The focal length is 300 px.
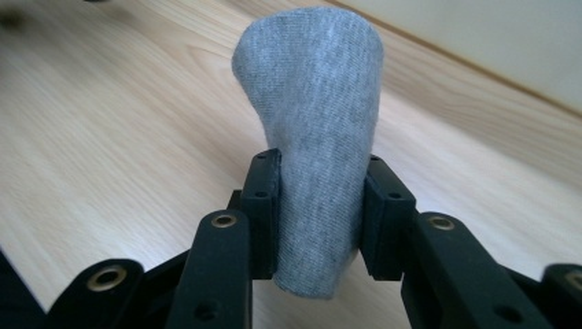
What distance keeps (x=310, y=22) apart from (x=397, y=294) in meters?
0.103

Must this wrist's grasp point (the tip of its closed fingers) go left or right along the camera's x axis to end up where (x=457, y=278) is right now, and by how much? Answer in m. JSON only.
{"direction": "right", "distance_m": 0.021}

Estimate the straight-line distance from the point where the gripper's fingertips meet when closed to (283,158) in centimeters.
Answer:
2.5

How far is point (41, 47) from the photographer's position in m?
0.196

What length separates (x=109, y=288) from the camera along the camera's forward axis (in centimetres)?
5.4

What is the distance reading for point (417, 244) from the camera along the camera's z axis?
0.067 metres

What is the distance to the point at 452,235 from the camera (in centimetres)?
6.5

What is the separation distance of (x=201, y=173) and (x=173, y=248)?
3.7cm

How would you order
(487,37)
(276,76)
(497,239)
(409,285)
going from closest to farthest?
1. (409,285)
2. (276,76)
3. (497,239)
4. (487,37)

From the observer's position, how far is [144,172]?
14.9cm

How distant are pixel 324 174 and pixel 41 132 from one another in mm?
170

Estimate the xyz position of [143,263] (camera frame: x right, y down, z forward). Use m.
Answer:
(-0.064, 0.043, 0.129)

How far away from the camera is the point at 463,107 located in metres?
0.154

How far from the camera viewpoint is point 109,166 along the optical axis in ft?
0.499

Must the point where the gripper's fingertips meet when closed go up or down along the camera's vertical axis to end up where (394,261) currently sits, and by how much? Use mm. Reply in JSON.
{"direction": "down", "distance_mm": 19}

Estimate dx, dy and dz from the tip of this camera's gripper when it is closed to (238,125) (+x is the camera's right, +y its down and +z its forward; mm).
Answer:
(-36, -27, 46)

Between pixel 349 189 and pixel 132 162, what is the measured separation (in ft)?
0.391

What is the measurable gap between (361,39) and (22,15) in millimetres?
256

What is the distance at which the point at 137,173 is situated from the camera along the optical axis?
5.87 inches

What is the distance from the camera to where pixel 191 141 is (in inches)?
6.11

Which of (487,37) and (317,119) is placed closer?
(317,119)

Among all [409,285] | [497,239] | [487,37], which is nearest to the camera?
[409,285]

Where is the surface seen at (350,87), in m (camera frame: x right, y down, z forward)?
(0.017, -0.022, 0.084)

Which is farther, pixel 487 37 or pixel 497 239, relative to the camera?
pixel 487 37

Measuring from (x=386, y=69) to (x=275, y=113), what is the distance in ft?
0.328

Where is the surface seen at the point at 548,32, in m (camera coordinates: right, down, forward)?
(0.109, -0.056, 0.126)
